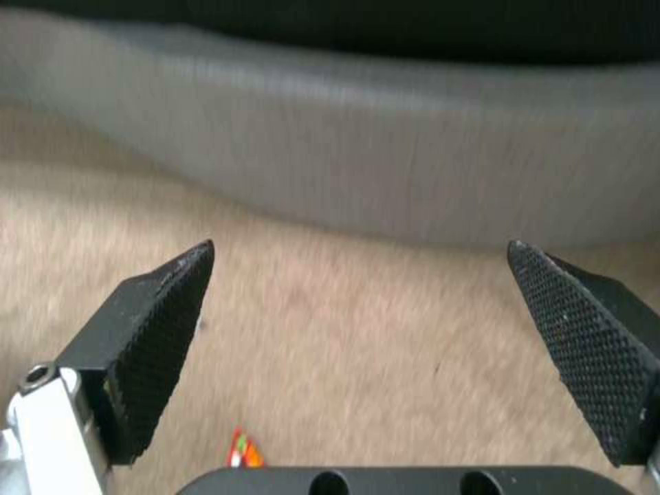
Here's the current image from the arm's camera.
1. Estimate how far from the lens the surface at [572, 337] is.
Looks like 0.089 m.
2. What's the z-distance of the surface at [425, 265] from the camera?
I'd say 0.462 m.
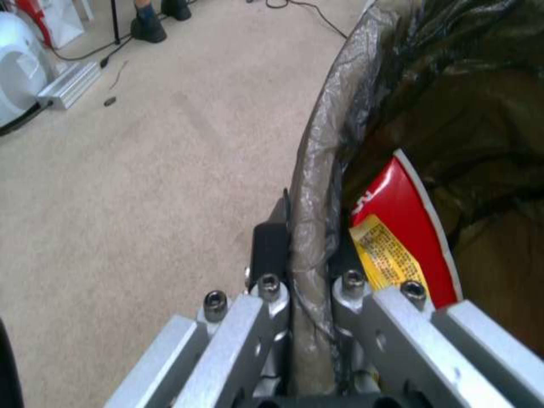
3. Estimate how far from the lens the surface at [194, 90] is.
Looks like 1.077 m.
4. What's the z-distance of the surface at [175, 80] from the camera?
I'd say 1.133 m.
